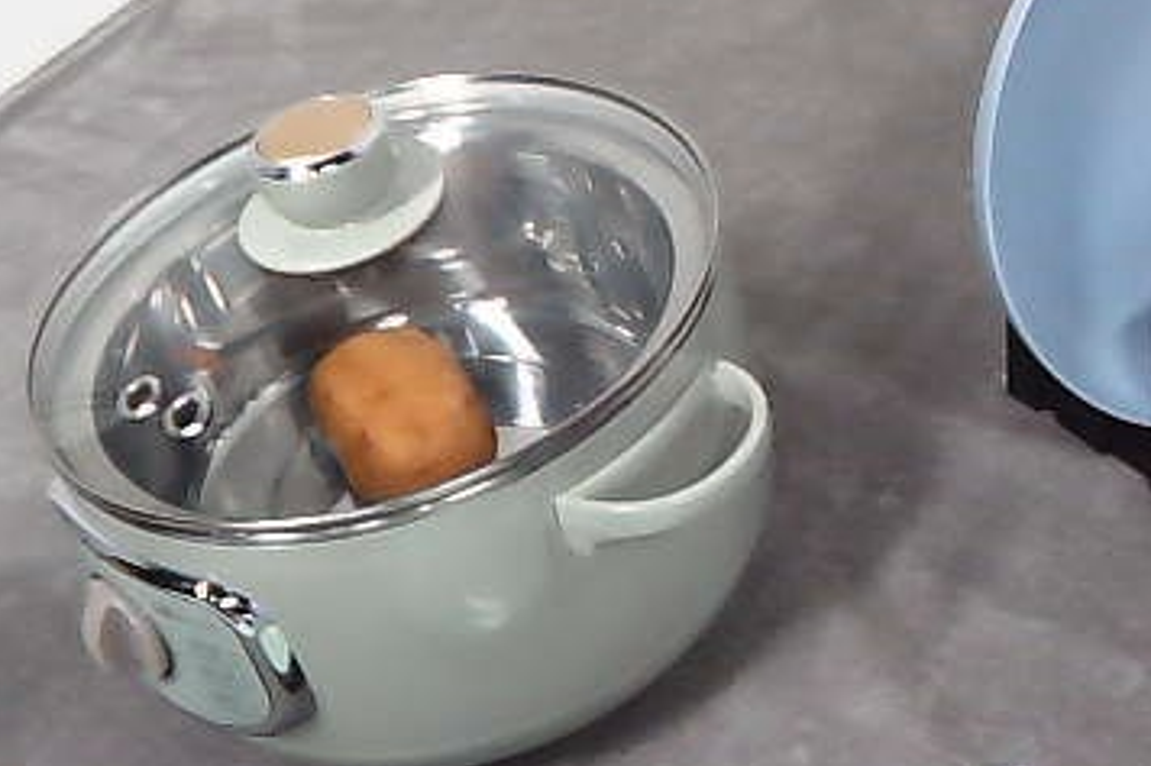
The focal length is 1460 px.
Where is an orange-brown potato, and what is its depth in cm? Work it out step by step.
Position in the image: (399, 412)
Edge pixels: (329, 444), (468, 375)
Apparent size = √((468 − 329)² + (444 − 375)²) = 155 px
True size ≈ 5.6 cm
Depth = focal length × true size ÷ apparent size = 1460 × 5.6 ÷ 155 = 52.7 cm
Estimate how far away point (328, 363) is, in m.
0.54
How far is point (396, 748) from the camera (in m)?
0.47
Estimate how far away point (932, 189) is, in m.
0.68
